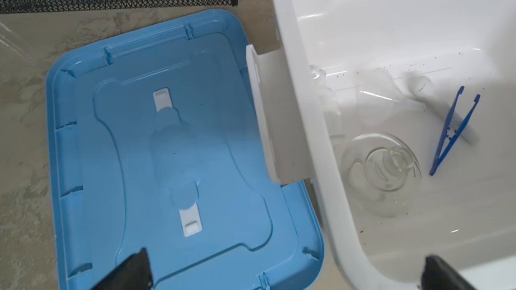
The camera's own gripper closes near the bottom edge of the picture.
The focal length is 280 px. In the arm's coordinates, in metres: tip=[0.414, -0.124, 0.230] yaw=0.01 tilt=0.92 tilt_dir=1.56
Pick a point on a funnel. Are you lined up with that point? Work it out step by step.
Funnel: at (377, 96)
Where the gripper would land if lowered straight down: (275, 264)
Offset right in the image ≈ 0.129 m
Offset up in the image ≈ 0.178 m
Image right, in the arm's axes = (cos(yaw), sin(yaw)) = (cos(0.01), sin(0.01)) = (1.000, 0.010)
Image up, in the arm's axes = (-sin(yaw), cos(yaw)) = (-0.010, 1.000)
Move = offset right × image right + offset up × image up = 0.129 × (1.000, 0.010) + 0.178 × (-0.010, 1.000) = (0.127, 0.179) m
Target = tip + move = (0.414, -0.124) + (0.127, 0.179) = (0.541, 0.055) m
Distance to move = √(0.127² + 0.179²) = 0.219 m
Lined up (within 0.02 m)? 0.219 ≥ 0.02, so no
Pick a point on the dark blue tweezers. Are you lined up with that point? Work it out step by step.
Dark blue tweezers: at (455, 130)
Where the gripper would land if lowered straight down: (275, 264)
Offset right in the image ≈ 0.216 m
Offset up in the image ≈ 0.133 m
Image right, in the arm's axes = (cos(yaw), sin(yaw)) = (cos(0.01), sin(0.01)) = (1.000, 0.010)
Image up, in the arm's axes = (-sin(yaw), cos(yaw)) = (-0.010, 1.000)
Move = offset right × image right + offset up × image up = 0.216 × (1.000, 0.010) + 0.133 × (-0.010, 1.000) = (0.215, 0.135) m
Target = tip + move = (0.414, -0.124) + (0.215, 0.135) = (0.629, 0.011) m
Distance to move = √(0.215² + 0.135²) = 0.254 m
Lined up (within 0.02 m)? 0.254 ≥ 0.02, so no
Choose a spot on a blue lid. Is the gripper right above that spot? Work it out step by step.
Blue lid: at (182, 152)
Where the gripper would land if lowered straight down: (275, 264)
Offset right in the image ≈ -0.106 m
Offset up in the image ≈ 0.106 m
Image right, in the arm's axes = (cos(yaw), sin(yaw)) = (cos(0.01), sin(0.01)) = (1.000, 0.010)
Image up, in the arm's axes = (-sin(yaw), cos(yaw)) = (-0.010, 1.000)
Move = offset right × image right + offset up × image up = -0.106 × (1.000, 0.010) + 0.106 × (-0.010, 1.000) = (-0.107, 0.105) m
Target = tip + move = (0.414, -0.124) + (-0.107, 0.105) = (0.307, -0.019) m
Distance to move = √((-0.107)² + 0.105²) = 0.150 m
Lined up (within 0.02 m)? 0.150 ≥ 0.02, so no
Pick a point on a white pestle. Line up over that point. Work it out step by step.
White pestle: at (422, 87)
Where the gripper would land if lowered straight down: (275, 264)
Offset right in the image ≈ 0.189 m
Offset up in the image ≈ 0.189 m
Image right, in the arm's axes = (cos(yaw), sin(yaw)) = (cos(0.01), sin(0.01)) = (1.000, 0.010)
Image up, in the arm's axes = (-sin(yaw), cos(yaw)) = (-0.010, 1.000)
Move = offset right × image right + offset up × image up = 0.189 × (1.000, 0.010) + 0.189 × (-0.010, 1.000) = (0.187, 0.191) m
Target = tip + move = (0.414, -0.124) + (0.187, 0.191) = (0.601, 0.067) m
Distance to move = √(0.187² + 0.191²) = 0.267 m
Lined up already (within 0.02 m)? 0.267 ≥ 0.02, so no
